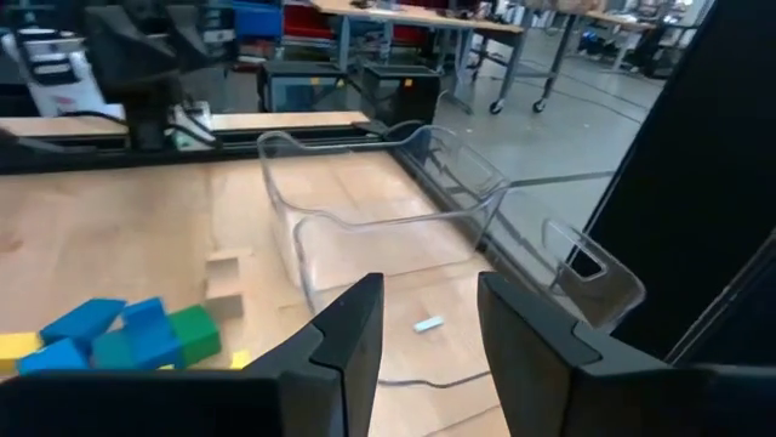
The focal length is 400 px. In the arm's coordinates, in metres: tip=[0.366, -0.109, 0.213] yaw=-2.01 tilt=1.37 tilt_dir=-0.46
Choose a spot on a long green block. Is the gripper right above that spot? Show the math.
Long green block: at (195, 328)
Spot straight below the gripper: below the picture
Gap right in the picture ≈ -0.153 m
Gap up in the picture ≈ 0.142 m
Picture right, in the arm's axes = (cos(yaw), sin(yaw)) = (cos(-2.01), sin(-2.01)) = (-0.425, -0.905)
Picture up, in the arm's axes = (-sin(yaw), cos(yaw)) = (0.905, -0.425)
Move = gap right × picture right + gap up × picture up = -0.153 × (-0.425, -0.905) + 0.142 × (0.905, -0.425) = (0.194, 0.078) m
New position = tip + move = (0.366, -0.109) + (0.194, 0.078) = (0.560, -0.031) m
Length of the move = √(0.194² + 0.078²) = 0.209 m
Lined up (within 0.02 m)? 0.209 ≥ 0.02, so no
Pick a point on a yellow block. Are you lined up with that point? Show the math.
Yellow block: at (20, 344)
Spot straight below the gripper: below the picture
Gap right in the picture ≈ -0.272 m
Gap up in the picture ≈ 0.116 m
Picture right, in the arm's axes = (cos(yaw), sin(yaw)) = (cos(-2.01), sin(-2.01)) = (-0.425, -0.905)
Picture up, in the arm's axes = (-sin(yaw), cos(yaw)) = (0.905, -0.425)
Move = gap right × picture right + gap up × picture up = -0.272 × (-0.425, -0.905) + 0.116 × (0.905, -0.425) = (0.221, 0.197) m
New position = tip + move = (0.366, -0.109) + (0.221, 0.197) = (0.587, 0.088) m
Length of the move = √(0.221² + 0.197²) = 0.296 m
Lined up (within 0.02 m)? 0.296 ≥ 0.02, so no
